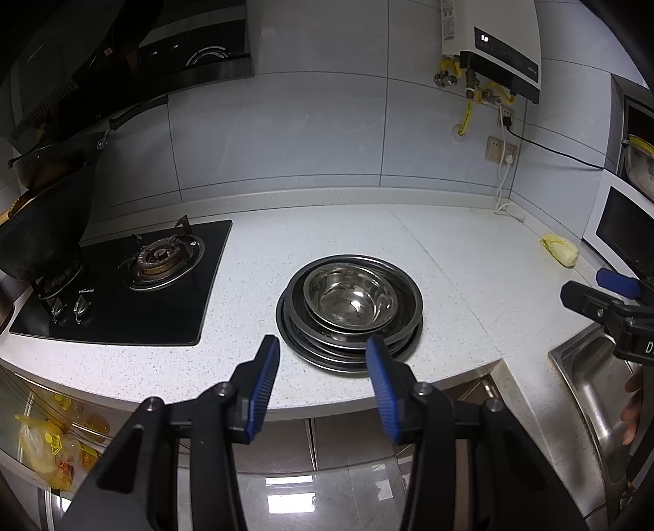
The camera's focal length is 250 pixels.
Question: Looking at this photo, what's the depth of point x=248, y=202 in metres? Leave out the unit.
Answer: 0.641

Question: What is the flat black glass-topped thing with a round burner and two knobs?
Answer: It is a gas stove set into the counter.

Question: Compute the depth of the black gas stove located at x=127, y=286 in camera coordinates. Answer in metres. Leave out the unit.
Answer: 0.383

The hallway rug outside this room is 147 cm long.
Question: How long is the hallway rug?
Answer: 147 cm

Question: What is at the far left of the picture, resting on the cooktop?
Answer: A dark wok

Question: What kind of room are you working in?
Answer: A kitchen

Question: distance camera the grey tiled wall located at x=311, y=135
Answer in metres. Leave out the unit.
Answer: 0.570

